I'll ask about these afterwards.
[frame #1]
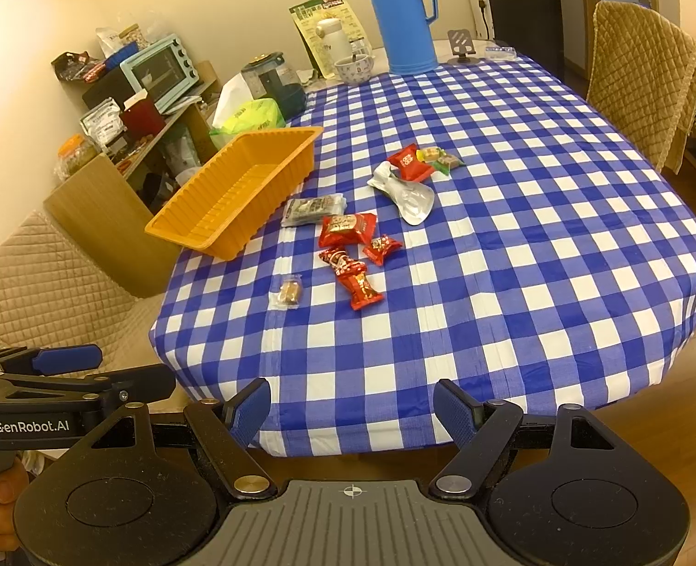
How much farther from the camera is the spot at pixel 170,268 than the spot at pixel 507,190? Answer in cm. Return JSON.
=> {"estimate_cm": 70.9}
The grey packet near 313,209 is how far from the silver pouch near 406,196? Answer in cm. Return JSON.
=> {"estimate_cm": 12.3}
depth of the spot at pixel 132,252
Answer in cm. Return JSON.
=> {"estimate_cm": 104.4}
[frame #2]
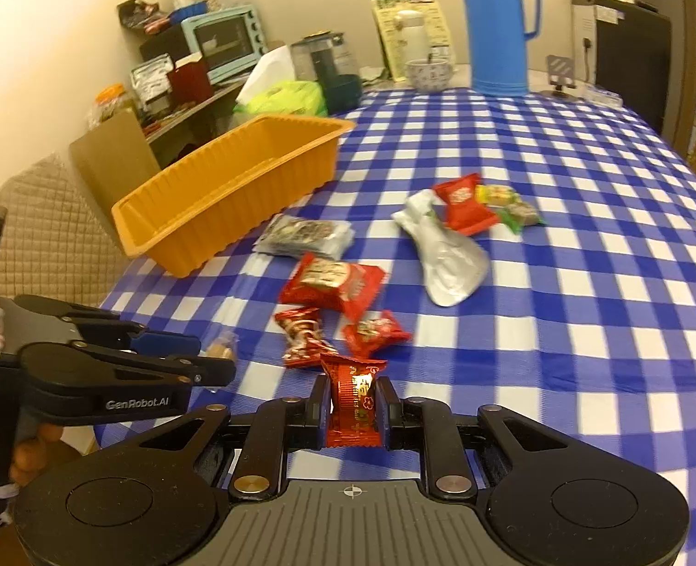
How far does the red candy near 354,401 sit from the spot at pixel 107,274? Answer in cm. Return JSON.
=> {"estimate_cm": 108.3}
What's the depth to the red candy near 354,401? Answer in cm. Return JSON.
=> {"estimate_cm": 13.2}
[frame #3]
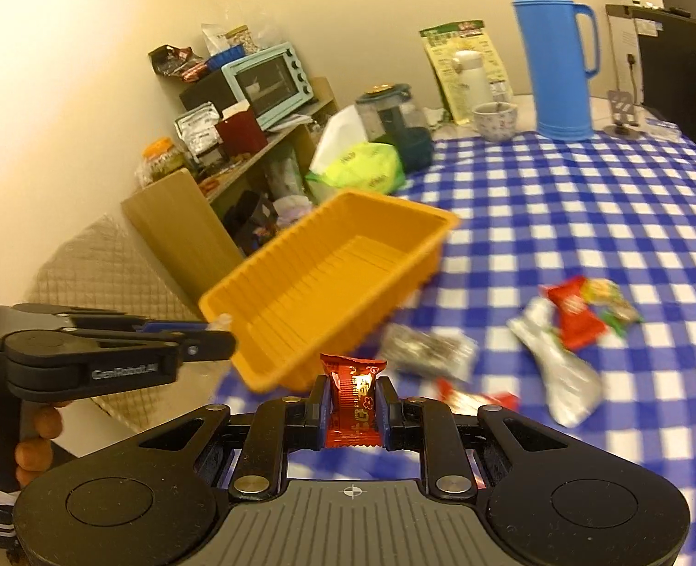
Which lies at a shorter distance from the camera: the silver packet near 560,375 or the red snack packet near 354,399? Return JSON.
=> {"estimate": "red snack packet"}
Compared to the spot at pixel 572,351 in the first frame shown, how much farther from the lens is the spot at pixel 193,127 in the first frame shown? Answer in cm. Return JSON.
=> {"estimate_cm": 100.8}
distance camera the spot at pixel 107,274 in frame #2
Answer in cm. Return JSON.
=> {"estimate_cm": 89.8}
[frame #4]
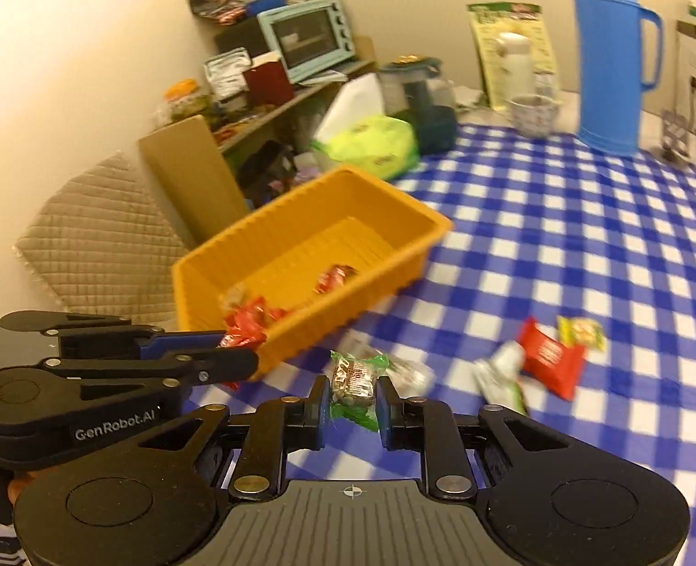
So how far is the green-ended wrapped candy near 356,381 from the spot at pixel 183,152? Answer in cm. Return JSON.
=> {"estimate_cm": 92.8}
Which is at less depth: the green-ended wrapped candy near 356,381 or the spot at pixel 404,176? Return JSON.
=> {"estimate": "green-ended wrapped candy near 356,381"}
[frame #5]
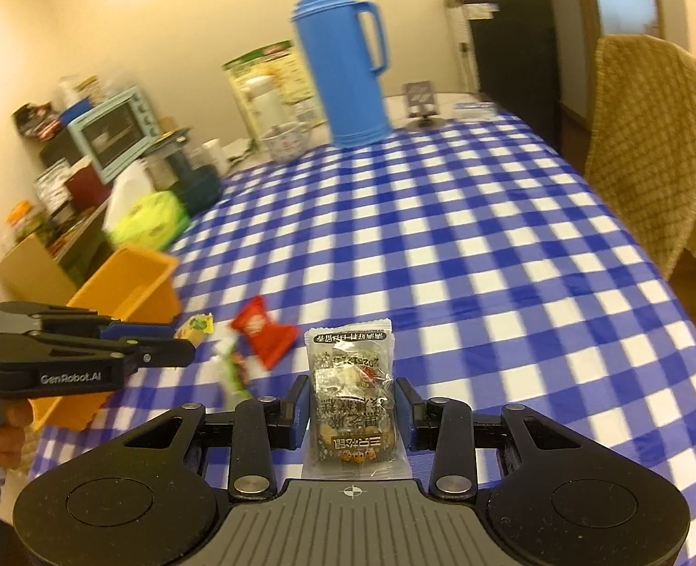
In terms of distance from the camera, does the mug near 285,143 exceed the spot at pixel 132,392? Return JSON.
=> {"estimate": true}
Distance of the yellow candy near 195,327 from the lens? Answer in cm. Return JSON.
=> {"estimate_cm": 22.1}
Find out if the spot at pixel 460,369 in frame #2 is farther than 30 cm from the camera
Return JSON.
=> {"estimate": false}
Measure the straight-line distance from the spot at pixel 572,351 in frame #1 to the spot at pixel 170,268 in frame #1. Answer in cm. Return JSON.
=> {"estimate_cm": 119.4}
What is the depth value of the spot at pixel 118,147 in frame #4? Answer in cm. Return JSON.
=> {"estimate_cm": 85.9}
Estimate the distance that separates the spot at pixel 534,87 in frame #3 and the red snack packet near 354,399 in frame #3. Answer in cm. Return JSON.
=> {"estimate_cm": 70.0}
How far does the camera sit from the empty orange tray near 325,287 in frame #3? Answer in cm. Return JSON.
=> {"estimate_cm": 45.0}
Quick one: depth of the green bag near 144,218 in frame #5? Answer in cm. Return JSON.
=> {"estimate_cm": 52.1}
